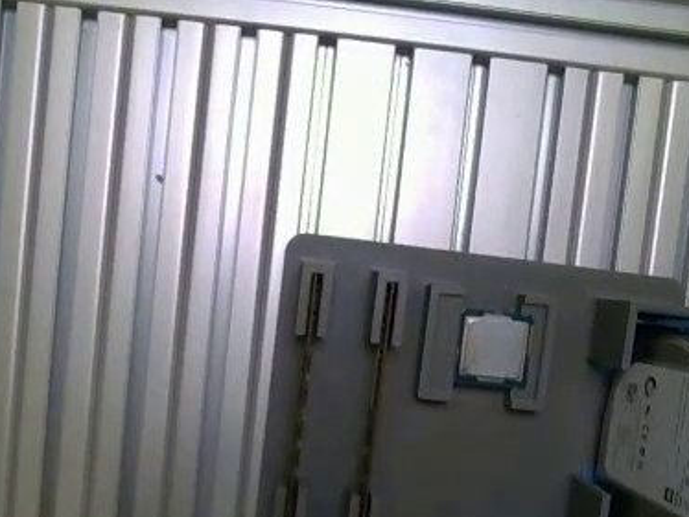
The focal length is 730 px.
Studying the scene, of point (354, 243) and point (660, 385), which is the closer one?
point (660, 385)

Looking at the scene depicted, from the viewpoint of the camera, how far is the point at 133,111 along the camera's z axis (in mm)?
368

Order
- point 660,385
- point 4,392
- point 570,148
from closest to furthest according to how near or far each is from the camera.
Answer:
point 660,385
point 4,392
point 570,148

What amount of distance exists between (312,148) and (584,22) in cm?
15.2

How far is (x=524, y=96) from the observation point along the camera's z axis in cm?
38.3

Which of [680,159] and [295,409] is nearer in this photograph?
[295,409]

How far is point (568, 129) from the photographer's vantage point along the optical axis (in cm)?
38.4

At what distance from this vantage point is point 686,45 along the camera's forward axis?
392mm

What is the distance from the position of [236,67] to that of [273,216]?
0.076m

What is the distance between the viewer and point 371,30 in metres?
0.377

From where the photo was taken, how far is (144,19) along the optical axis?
369mm

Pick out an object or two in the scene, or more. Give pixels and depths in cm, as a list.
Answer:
- grey parts holder (461, 492): 36.5 cm
- ram (373, 416): 35.7 cm

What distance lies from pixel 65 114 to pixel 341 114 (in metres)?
0.138

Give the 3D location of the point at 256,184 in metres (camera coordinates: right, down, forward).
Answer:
(-0.044, -0.037, 0.371)

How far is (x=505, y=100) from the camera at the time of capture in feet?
1.255

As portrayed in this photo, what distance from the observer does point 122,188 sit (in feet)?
1.202

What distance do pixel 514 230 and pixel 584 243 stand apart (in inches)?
1.48

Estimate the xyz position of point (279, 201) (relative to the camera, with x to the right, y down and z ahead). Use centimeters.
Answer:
(-3.3, -2.8, 37.2)
